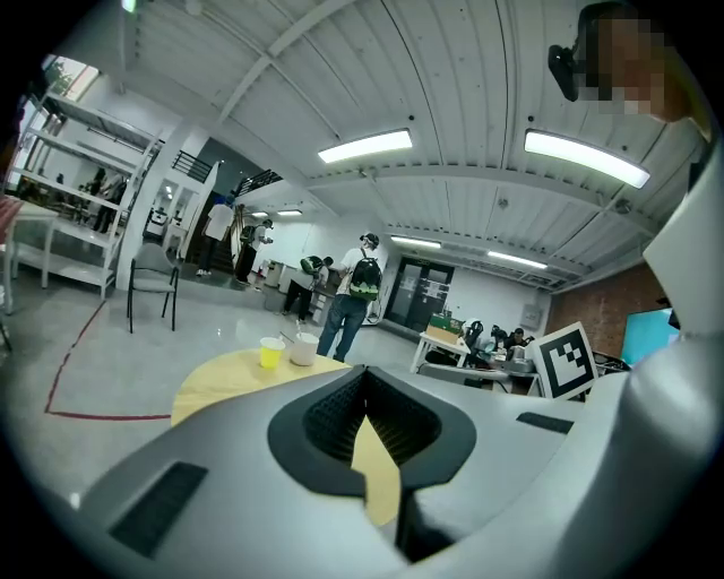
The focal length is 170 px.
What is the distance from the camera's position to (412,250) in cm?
499.7

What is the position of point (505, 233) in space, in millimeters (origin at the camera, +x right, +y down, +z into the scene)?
(2925, -1128, 2862)

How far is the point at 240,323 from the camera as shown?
2.293 meters

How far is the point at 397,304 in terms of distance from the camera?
5.130 metres

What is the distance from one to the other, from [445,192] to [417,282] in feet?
9.402

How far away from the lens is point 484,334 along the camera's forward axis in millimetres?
4283

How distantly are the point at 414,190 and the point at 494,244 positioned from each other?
2.300m

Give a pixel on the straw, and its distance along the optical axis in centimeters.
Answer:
(284,336), 253.5 centimeters

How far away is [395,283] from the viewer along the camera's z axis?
5.269m

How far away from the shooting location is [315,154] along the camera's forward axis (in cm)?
251.1

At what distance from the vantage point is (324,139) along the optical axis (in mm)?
2112

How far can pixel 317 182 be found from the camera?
321.7cm

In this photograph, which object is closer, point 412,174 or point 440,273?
point 412,174

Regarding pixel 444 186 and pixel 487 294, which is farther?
pixel 487 294

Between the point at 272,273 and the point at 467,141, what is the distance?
528.8 cm

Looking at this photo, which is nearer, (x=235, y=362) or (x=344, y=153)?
(x=235, y=362)

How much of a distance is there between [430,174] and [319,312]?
3282 millimetres

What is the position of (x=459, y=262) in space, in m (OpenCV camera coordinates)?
(2.796, -0.727, 4.573)
